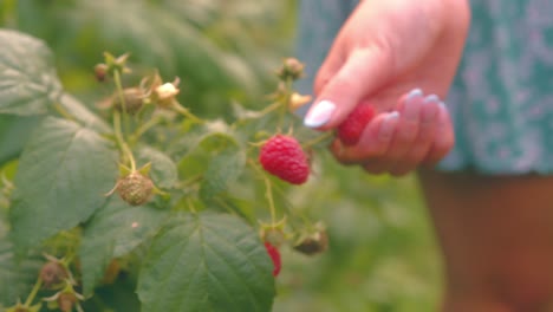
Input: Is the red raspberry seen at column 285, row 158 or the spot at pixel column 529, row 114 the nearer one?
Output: The red raspberry seen at column 285, row 158.
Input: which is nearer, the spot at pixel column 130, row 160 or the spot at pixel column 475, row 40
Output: The spot at pixel column 130, row 160.
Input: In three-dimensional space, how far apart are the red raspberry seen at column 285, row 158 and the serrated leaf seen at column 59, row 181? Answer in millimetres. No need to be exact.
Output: 89 mm.
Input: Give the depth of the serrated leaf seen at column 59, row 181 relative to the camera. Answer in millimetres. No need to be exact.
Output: 453 mm.
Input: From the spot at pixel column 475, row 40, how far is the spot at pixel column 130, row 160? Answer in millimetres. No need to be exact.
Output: 303 mm.
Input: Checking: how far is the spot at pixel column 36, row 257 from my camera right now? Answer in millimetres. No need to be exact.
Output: 476 mm.
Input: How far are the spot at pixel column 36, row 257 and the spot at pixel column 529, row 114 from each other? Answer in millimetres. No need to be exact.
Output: 335 mm.
